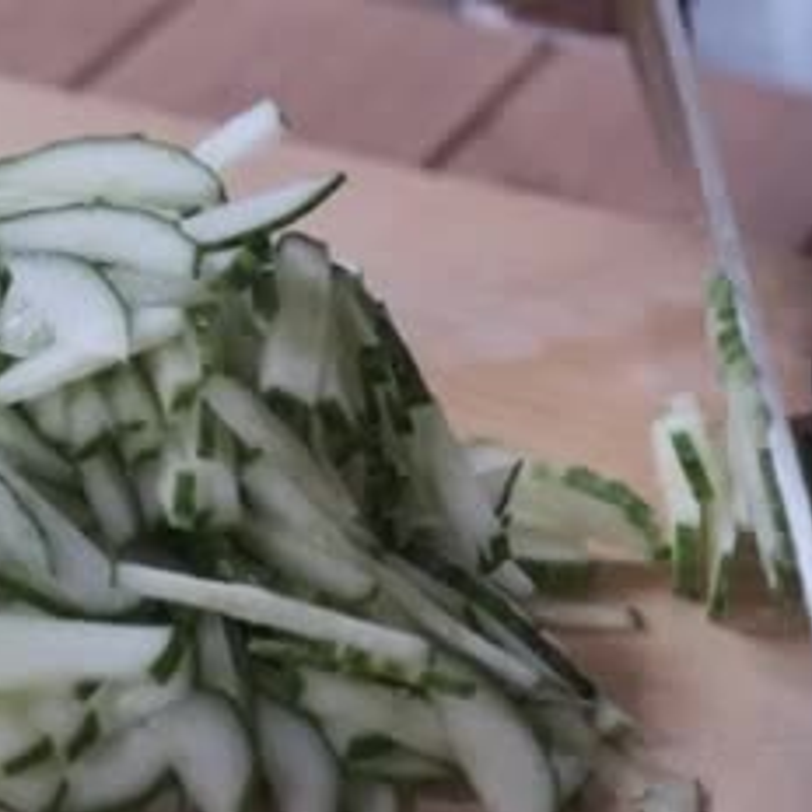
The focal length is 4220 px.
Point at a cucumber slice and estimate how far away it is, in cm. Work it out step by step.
Pixel: (281, 614)
Edges: (117, 568), (428, 656)
Span in pixels = sqrt((428 - 117)^2 + (656 - 568)^2) = 323 px
Physical span: about 5.0 cm
Depth = focal length * physical span / span in pixels = 4220 * 5.0 / 323 = 65.3 cm
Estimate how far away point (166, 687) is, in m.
0.645
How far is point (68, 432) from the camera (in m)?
0.667
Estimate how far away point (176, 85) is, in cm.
87.6
